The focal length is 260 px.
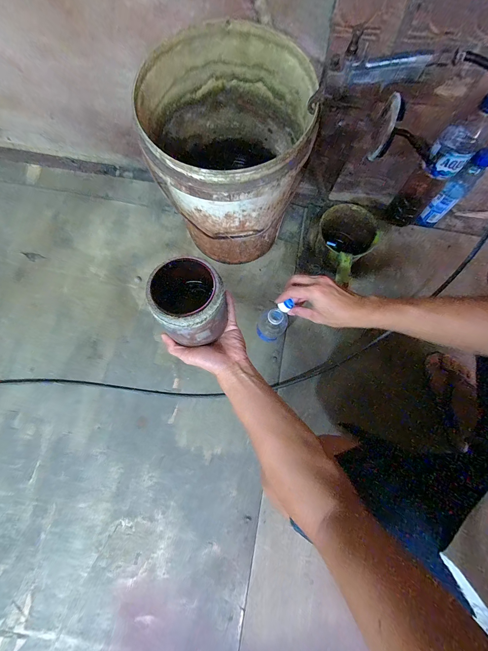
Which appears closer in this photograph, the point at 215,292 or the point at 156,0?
the point at 215,292

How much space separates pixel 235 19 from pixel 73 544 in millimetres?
1108

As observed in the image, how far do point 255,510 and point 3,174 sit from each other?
1198 millimetres

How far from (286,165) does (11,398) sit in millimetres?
833

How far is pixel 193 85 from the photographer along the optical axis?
1.747 ft

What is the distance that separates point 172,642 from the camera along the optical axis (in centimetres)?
56.7

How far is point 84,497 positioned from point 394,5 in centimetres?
114.0

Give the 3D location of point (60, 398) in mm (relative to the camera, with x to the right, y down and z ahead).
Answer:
(-469, 187, 674)

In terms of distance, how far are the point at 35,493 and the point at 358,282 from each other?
98.2 cm

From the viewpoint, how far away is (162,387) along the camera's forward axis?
2.251 feet

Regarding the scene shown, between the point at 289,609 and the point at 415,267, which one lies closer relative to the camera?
the point at 289,609

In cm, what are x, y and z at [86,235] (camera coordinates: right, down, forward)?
(-45.9, -26.4, 77.1)

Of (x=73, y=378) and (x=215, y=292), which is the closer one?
(x=215, y=292)

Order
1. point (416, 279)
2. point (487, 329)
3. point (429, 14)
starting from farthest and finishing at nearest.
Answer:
point (416, 279)
point (429, 14)
point (487, 329)

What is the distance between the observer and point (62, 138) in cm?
77.4

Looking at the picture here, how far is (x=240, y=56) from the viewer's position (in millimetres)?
500

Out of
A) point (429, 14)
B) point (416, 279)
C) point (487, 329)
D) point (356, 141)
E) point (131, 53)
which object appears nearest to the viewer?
point (487, 329)

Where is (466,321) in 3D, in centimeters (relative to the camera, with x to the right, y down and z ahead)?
(29.4, -0.5, 35.0)

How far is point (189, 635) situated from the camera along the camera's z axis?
22.27 inches

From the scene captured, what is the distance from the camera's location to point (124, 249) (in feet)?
2.517

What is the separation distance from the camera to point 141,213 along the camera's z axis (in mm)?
787

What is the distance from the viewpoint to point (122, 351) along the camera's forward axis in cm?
70.3

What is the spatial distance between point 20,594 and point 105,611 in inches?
7.44
